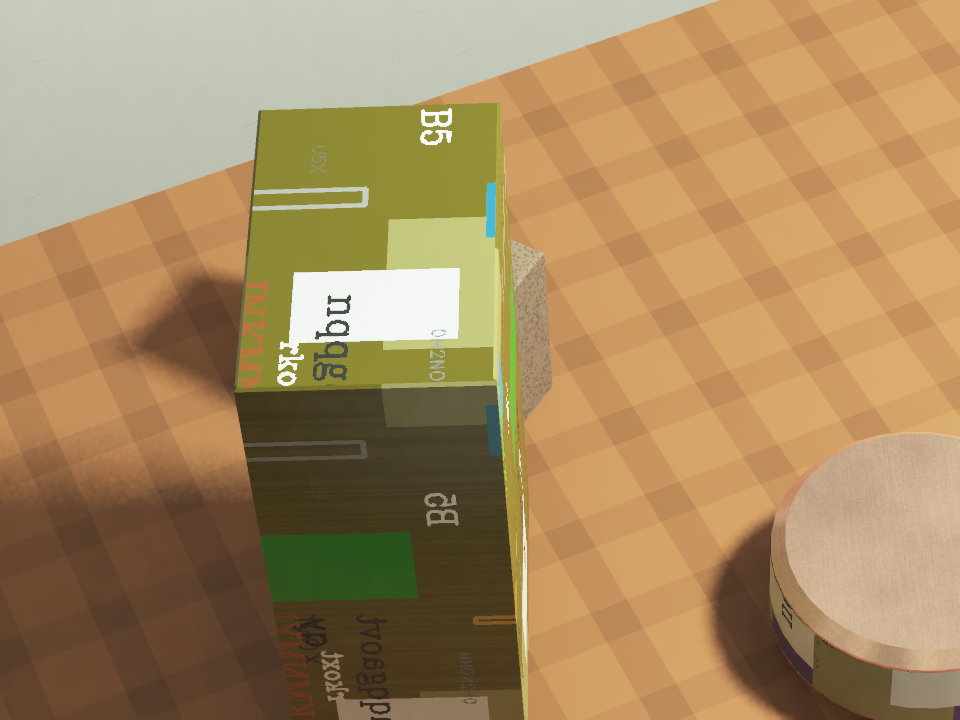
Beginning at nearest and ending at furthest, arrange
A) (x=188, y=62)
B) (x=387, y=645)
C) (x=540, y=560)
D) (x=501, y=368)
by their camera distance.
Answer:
(x=501, y=368) < (x=387, y=645) < (x=540, y=560) < (x=188, y=62)

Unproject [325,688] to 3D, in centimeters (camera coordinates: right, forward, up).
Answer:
(-4.2, 83.7, -8.9)

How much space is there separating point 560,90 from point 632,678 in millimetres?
244

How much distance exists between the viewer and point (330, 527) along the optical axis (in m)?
0.78

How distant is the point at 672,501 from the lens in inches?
36.33

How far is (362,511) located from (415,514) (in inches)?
0.53

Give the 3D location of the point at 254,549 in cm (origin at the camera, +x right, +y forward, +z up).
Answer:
(-6.7, 92.0, -5.7)

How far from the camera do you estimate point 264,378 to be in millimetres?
745

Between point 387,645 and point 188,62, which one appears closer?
point 387,645

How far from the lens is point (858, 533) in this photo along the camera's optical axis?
86.7cm

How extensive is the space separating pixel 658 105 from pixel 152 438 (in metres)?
0.21

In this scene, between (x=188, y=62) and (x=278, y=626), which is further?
(x=188, y=62)

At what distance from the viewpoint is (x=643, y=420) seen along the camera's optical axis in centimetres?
94.4

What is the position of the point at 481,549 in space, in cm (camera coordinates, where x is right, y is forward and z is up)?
(0.0, 78.9, -4.9)

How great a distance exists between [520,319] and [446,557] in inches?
5.42

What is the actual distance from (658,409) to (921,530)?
0.365 ft

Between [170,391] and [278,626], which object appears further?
[170,391]

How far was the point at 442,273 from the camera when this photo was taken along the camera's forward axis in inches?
30.10

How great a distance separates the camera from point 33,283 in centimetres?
99.7

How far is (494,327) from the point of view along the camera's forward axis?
752 mm

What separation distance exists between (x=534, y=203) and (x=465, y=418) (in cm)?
26.7

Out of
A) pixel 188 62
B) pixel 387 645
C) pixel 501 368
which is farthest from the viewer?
pixel 188 62

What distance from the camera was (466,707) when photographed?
0.84 meters
